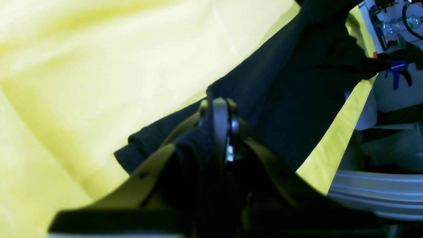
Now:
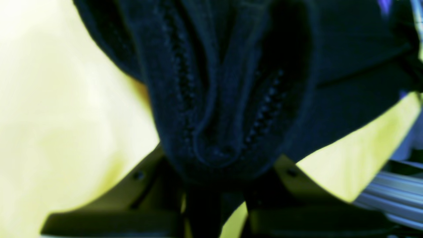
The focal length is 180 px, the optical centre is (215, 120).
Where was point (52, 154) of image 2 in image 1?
out of view
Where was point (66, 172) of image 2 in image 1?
out of view
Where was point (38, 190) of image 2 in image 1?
out of view
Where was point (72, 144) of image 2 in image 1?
out of view
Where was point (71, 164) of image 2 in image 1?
out of view
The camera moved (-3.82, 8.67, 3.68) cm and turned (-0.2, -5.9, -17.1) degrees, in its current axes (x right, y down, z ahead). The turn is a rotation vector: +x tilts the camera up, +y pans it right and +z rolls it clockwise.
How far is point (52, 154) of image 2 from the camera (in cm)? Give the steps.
Same point in image 1: out of view, so can't triangulate
Depth by eye ≈ 10.2 cm
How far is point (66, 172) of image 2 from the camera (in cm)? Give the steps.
Same point in image 1: out of view, so can't triangulate
Depth by eye ≈ 10.6 cm
